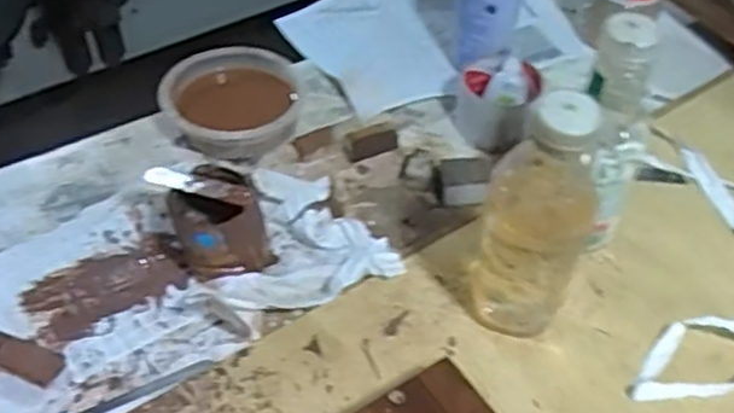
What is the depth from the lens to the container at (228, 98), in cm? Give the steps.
Opposite edges: (157, 104), (299, 104)
Actual span parallel to the image plane ≈ 13.5 cm
Apparent span = 299 − 157 = 142 px
Focal length ≈ 780 px
Depth = focal length × actual span ÷ apparent span = 780 × 13.5 ÷ 142 = 74.2 cm
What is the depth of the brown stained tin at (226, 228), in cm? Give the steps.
Opposite edges: (204, 163), (233, 274)
Actual span parallel to the image plane ≈ 9.0 cm
Apparent span = √((233 − 204)² + (274 − 163)²) = 115 px
Depth = focal length × actual span ÷ apparent span = 780 × 9.0 ÷ 115 = 61.0 cm
